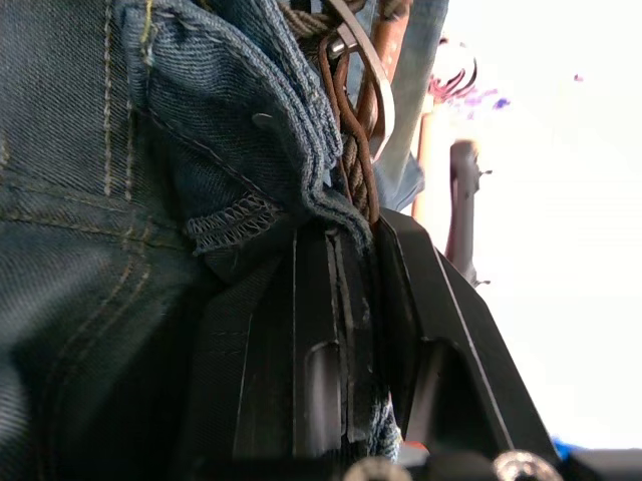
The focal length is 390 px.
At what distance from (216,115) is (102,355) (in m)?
0.054

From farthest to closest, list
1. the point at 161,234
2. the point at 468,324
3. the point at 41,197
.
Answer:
the point at 161,234
the point at 41,197
the point at 468,324

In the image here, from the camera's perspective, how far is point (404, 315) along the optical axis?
0.062m

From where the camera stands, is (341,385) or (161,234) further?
(161,234)

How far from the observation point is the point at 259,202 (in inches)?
3.51

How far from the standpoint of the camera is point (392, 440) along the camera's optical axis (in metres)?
0.070

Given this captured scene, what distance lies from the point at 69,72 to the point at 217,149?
0.037 m

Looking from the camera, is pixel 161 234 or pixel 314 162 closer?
pixel 314 162

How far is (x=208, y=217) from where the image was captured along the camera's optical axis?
99 millimetres

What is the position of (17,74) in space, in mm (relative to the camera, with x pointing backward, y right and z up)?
(-79, -61, 32)

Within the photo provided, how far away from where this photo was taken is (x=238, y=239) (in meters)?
0.097

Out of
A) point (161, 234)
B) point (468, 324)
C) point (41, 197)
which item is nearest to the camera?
point (468, 324)

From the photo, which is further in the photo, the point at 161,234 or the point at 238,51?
the point at 161,234

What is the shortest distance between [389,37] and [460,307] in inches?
2.38

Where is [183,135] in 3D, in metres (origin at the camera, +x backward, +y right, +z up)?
(-0.088, -0.031, 0.022)

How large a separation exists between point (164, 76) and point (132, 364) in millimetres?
60

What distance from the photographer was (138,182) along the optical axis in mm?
101

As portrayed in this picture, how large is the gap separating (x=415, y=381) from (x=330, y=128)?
4.6 centimetres

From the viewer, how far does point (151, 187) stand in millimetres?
104

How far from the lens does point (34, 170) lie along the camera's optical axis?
81 mm

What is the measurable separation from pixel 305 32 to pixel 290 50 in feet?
0.046

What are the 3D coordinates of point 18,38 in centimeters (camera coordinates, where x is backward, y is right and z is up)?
(-7.9, -6.1, 4.0)

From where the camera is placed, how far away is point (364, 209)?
7.9 centimetres
